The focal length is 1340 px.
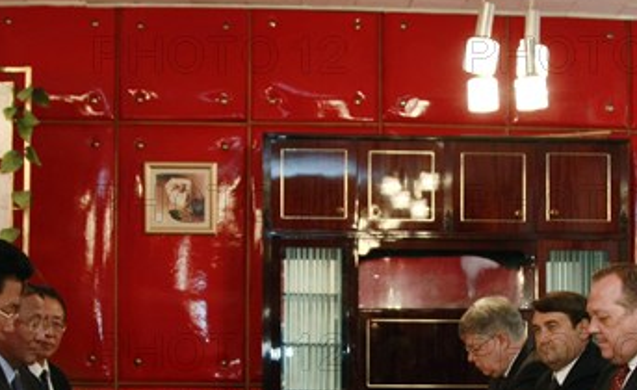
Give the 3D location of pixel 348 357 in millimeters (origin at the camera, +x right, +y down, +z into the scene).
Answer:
(164, 897, 7390)

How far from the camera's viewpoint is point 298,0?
26.3 feet

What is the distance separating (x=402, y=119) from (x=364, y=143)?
0.70 meters

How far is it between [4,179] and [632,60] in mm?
3853

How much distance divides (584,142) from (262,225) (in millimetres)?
1882

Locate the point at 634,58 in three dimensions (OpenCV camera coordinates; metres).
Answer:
(1.94, -0.84, 8.31)

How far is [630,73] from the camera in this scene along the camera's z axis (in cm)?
830

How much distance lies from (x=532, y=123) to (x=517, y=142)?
60cm

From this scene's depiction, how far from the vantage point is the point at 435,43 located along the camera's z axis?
26.9ft

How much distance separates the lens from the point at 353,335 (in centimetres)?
739

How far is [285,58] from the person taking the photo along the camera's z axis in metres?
8.13

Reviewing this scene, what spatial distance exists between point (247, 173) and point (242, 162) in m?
0.08

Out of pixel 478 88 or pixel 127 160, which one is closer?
pixel 478 88

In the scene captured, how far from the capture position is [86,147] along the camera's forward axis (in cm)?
800

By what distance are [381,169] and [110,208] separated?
169cm

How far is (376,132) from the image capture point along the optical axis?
8.10 metres

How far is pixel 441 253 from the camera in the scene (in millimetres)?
7686

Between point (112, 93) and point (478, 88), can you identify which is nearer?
point (478, 88)

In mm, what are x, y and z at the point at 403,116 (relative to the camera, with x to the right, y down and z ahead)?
(515, -476, 8127)

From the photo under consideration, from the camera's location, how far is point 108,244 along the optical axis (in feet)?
26.1
